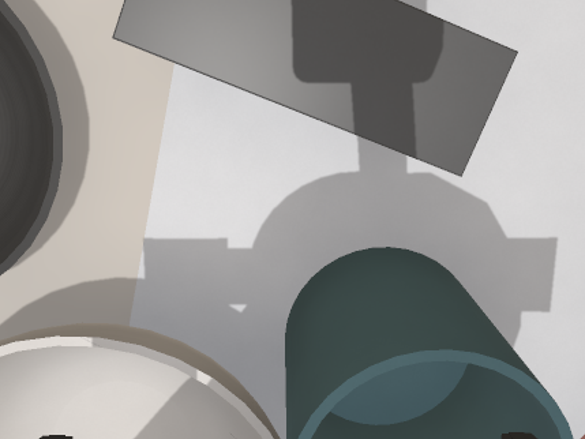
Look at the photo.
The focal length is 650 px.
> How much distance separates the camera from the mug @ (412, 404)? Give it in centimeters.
Looks like 25.9 centimeters.
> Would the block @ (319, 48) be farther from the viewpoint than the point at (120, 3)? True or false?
False
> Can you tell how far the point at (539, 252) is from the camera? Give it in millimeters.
About 249 millimeters.
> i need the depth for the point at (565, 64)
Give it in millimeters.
Looks like 232 millimeters.
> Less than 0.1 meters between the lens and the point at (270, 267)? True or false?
False
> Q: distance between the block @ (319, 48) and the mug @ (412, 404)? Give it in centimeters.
Straight line: 15.1 centimeters.
